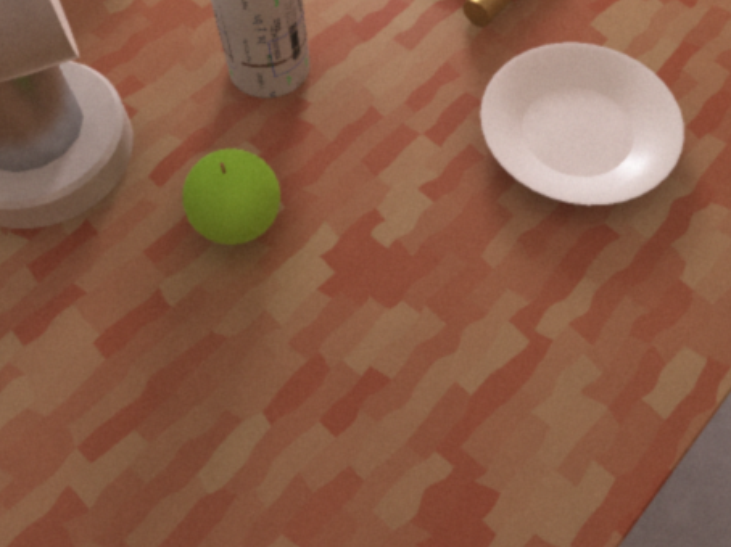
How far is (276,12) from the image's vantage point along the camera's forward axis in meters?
0.59

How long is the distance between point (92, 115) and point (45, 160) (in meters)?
0.05

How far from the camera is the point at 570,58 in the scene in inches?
26.32

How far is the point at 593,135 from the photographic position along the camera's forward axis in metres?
0.65

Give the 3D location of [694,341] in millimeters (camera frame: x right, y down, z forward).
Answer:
(222, 45, 574)

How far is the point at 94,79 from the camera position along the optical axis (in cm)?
64.5

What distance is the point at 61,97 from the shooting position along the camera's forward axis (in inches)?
23.11

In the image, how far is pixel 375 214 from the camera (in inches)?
24.62

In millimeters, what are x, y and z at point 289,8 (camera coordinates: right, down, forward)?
(-55, -190, 599)

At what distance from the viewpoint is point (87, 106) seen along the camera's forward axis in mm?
633

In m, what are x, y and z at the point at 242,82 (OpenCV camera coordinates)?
(-0.097, -0.150, 0.663)

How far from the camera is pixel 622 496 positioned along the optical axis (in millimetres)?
531

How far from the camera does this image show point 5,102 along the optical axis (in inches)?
21.46
